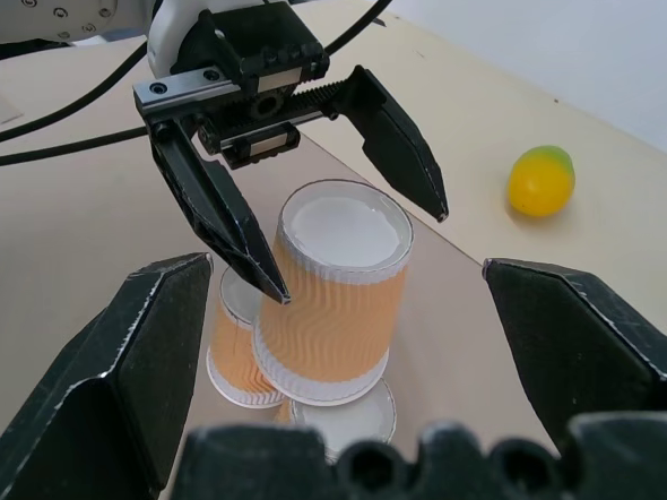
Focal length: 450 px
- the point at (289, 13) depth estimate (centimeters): 16.4
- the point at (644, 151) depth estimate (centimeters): 61.8
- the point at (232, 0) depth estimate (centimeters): 15.5
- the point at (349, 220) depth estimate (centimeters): 17.7
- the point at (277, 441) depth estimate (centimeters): 5.0
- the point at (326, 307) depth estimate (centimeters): 17.3
